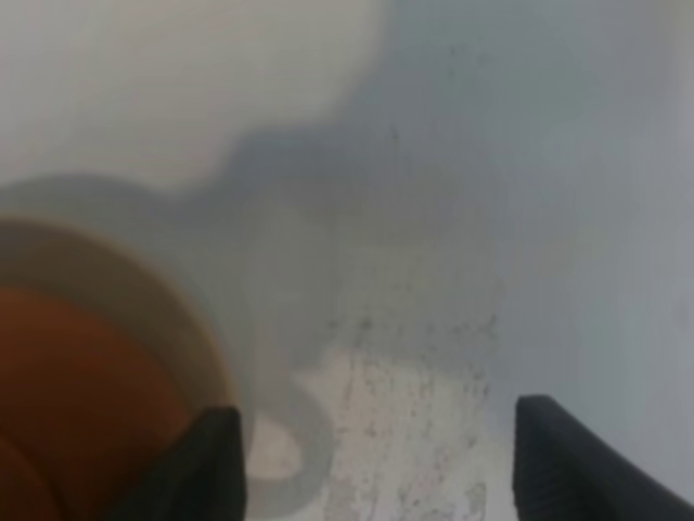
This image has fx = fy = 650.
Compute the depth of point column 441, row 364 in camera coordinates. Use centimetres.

around 17.7 centimetres

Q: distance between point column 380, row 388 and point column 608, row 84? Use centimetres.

around 10.4 centimetres

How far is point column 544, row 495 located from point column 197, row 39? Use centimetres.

around 12.8 centimetres

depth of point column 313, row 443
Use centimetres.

around 17.3 centimetres

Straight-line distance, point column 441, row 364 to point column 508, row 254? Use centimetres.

around 3.5 centimetres

